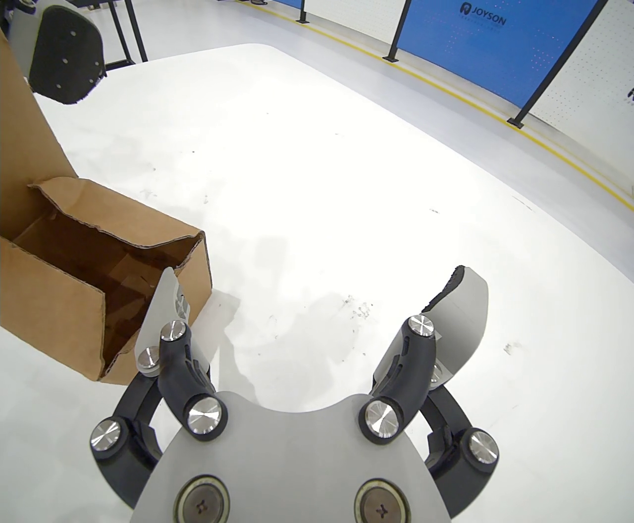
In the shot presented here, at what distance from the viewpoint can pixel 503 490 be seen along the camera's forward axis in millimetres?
143

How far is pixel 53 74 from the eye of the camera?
0.14 m

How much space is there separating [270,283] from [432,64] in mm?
3077

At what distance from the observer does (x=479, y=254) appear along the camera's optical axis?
248mm

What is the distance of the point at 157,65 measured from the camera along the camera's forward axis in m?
0.43

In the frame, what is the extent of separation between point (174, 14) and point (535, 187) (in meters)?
4.08

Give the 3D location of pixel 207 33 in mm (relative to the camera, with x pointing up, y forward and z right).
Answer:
(2307, 2277, -908)

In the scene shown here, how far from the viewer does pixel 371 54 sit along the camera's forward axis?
2.39 m

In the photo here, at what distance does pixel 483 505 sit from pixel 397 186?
29.8cm

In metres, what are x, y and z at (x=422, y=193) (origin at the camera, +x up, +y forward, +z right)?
(0.084, 0.291, 0.156)

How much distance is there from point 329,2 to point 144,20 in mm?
2069

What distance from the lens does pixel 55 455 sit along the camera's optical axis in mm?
138

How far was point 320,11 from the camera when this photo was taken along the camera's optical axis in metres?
2.57

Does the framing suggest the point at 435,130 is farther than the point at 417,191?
Yes

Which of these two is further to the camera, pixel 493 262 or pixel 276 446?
pixel 493 262

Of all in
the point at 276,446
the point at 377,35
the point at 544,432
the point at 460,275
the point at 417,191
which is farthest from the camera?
the point at 377,35

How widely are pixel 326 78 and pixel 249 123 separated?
0.22 metres

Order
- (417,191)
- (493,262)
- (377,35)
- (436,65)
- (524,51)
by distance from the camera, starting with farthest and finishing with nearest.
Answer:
(377,35) → (436,65) → (524,51) → (417,191) → (493,262)

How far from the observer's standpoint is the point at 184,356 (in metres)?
0.08

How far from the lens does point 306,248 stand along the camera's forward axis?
0.23m

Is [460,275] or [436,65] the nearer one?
[460,275]

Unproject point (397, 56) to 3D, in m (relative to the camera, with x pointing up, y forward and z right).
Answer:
(2.155, 2.329, 1.053)

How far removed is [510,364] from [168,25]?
146.42 inches
